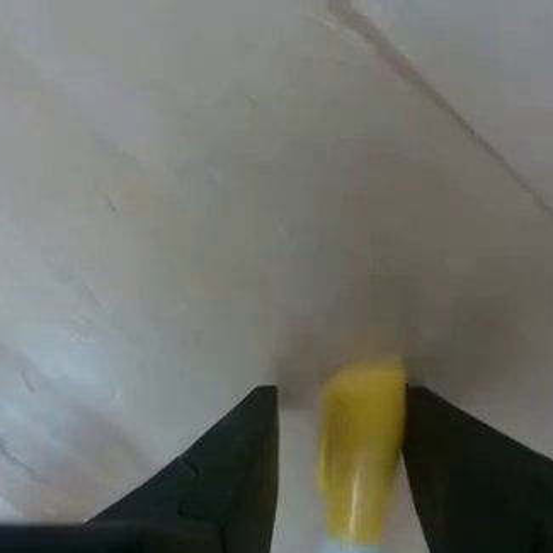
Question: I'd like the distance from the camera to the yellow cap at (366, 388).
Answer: I'd say 3.6 inches.

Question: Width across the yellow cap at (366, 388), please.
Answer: Something like 0.5 inches.

